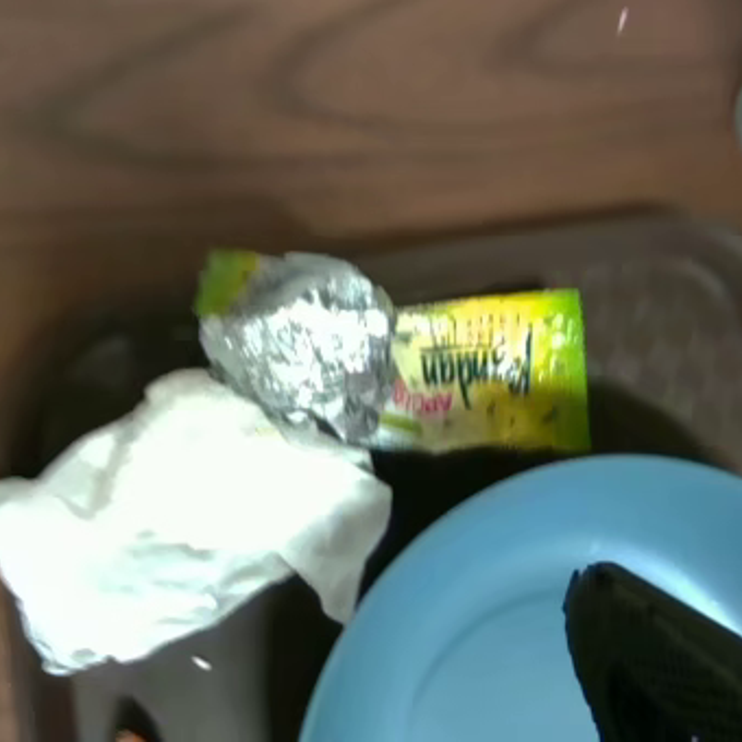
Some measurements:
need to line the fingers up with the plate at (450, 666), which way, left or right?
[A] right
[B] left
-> A
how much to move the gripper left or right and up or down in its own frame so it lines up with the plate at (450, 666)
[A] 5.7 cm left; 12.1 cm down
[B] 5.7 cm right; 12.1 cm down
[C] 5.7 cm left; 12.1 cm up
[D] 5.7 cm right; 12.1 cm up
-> B
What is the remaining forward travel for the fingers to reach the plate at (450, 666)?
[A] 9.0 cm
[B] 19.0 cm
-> A
